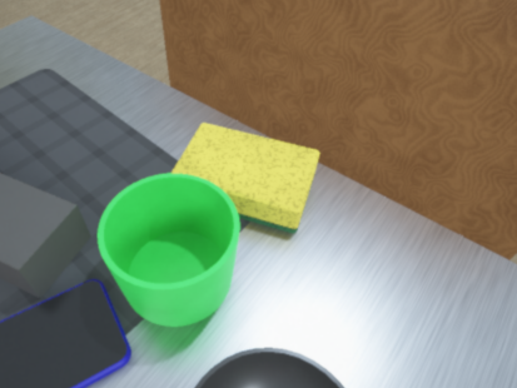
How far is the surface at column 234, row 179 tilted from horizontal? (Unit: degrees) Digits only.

0

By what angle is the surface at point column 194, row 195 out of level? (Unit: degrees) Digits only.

87

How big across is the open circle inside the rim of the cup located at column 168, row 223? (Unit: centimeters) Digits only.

9

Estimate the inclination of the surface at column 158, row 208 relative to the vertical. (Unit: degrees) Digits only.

4

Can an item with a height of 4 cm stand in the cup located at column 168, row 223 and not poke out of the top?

Yes.

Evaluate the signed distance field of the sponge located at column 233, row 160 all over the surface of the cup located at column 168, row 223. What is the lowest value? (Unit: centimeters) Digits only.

2

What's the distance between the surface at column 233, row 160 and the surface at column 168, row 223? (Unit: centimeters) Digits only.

8

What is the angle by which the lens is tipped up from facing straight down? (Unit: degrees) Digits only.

40

